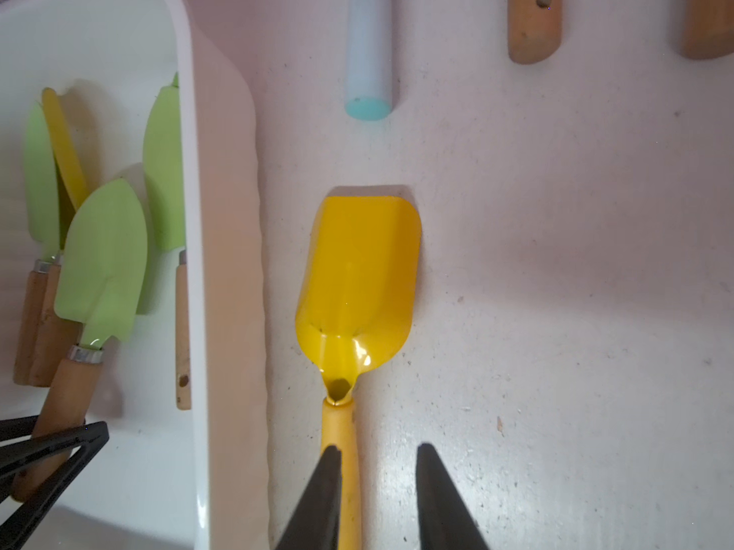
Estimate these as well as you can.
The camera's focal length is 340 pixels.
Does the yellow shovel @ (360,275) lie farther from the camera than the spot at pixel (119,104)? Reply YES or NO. NO
